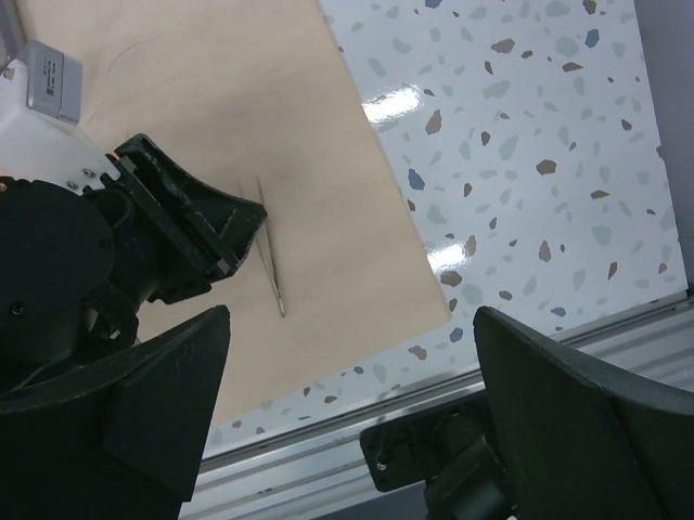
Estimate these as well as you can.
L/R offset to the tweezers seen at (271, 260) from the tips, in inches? Left by 3.0 in.
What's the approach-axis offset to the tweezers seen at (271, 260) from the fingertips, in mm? About 175 mm.
